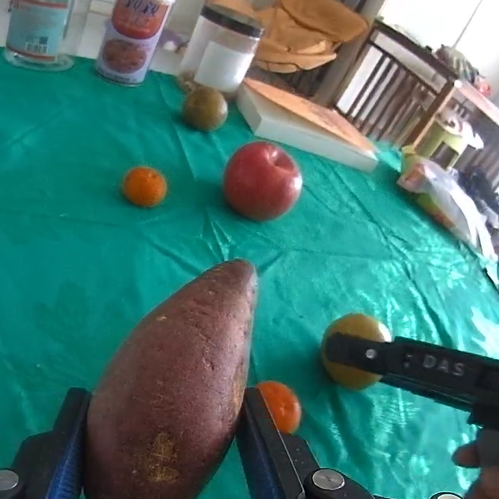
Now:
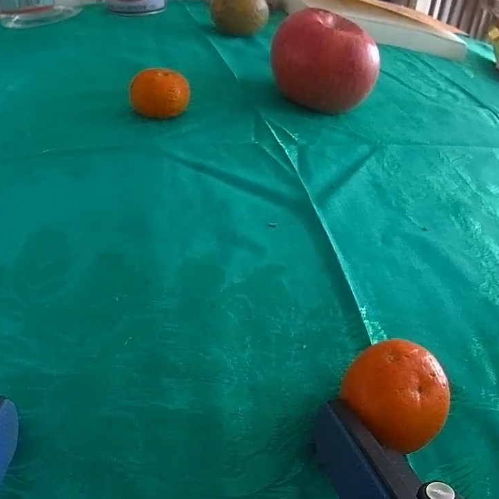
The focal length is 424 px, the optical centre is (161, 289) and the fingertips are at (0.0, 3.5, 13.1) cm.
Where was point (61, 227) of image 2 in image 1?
[81, 283]
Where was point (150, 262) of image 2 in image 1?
[139, 318]
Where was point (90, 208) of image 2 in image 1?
[99, 271]
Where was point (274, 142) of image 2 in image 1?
[215, 241]
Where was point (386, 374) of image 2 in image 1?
[269, 398]
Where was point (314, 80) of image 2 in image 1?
[253, 201]
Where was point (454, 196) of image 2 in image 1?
[328, 295]
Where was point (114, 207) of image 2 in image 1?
[115, 274]
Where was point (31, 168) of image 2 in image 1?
[52, 226]
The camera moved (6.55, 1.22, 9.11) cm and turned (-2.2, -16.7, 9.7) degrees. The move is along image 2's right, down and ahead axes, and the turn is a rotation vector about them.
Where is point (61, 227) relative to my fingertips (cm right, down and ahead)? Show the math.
Same point in image 1: (81, 283)
Lens distortion: small
With the camera's turn undone = (81, 283) rotated by (2.2, 16.7, -9.7) degrees = (204, 270)
Parallax in x = 204 − 61 = 143 px
Pixels from centre = 204 − 161 = 43 px
Depth = (focal length × move right − pixels from centre × move ahead) ÷ parallax = (424 × 6.55 − 43 × 9.11) ÷ 143 = (2777.2 − 391.73) ÷ 143 = 2385.47 ÷ 143 = 16.7 cm
Right of the camera = (x − centre x) × depth ÷ focal length = (61 − 161) × 16.7 ÷ 424 = -3.9 cm
Down from the camera = (y − centre y) × depth ÷ focal length = (227 − 289) × 16.7 ÷ 424 = -2.4 cm
From the fingertips = (right, down, depth) − fingertips = (-3.9, -2.4, 16.7) − (0.0, 3.5, 13.1) = (-3.9, -5.9, 3.6) cm
Between the fingers? no
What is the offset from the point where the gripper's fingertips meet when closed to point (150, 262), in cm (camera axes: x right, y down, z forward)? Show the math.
Same point in image 1: (139, 318)
Lens distortion: small
With the camera's turn undone = (139, 318) rotated by (2.2, 16.7, -9.7) degrees = (268, 295)
Parallax in x = 268 − 150 = 118 px
Pixels from centre = 268 − 161 = 107 px
Depth = (focal length × move right − pixels from centre × move ahead) ÷ parallax = (424 × 6.55 − 107 × 9.11) ÷ 118 = (2777.2 − 974.77) ÷ 118 = 1802.43 ÷ 118 = 15.3 cm
Right of the camera = (x − centre x) × depth ÷ focal length = (150 − 161) × 15.3 ÷ 424 = -0.4 cm
Down from the camera = (y − centre y) × depth ÷ focal length = (262 − 289) × 15.3 ÷ 424 = -1.0 cm
From the fingertips = (right, down, depth) − fingertips = (-0.4, -1.0, 15.3) − (0.0, 3.5, 13.1) = (-0.4, -4.5, 2.2) cm
Between the fingers? no
